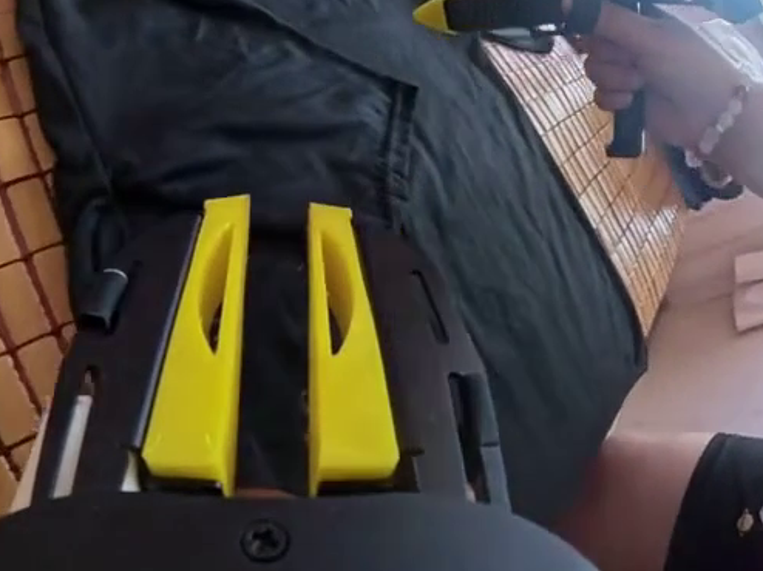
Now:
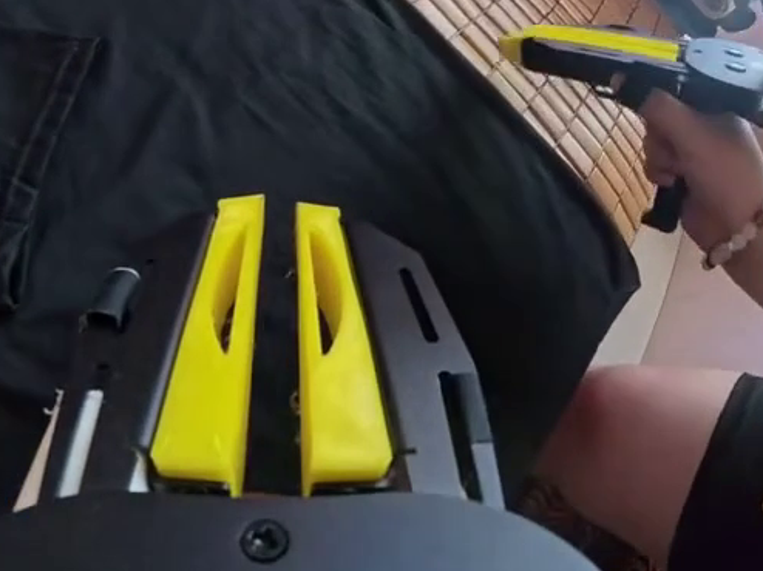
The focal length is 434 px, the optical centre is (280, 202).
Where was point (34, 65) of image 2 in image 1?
[318, 99]
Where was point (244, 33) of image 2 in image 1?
[453, 129]
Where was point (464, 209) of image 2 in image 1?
[565, 287]
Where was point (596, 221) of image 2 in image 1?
[628, 315]
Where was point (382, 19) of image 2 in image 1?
[525, 144]
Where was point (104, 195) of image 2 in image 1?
[378, 220]
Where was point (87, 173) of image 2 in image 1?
[365, 200]
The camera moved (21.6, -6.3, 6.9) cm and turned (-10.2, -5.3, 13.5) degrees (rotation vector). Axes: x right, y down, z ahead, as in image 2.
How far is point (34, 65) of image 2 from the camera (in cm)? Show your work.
Match in image 1: (318, 99)
Lens distortion: too large to triangulate
Estimated depth ≈ 27.7 cm
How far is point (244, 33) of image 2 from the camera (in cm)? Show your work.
Match in image 1: (453, 129)
Lens distortion: too large to triangulate
Estimated depth ≈ 32.2 cm
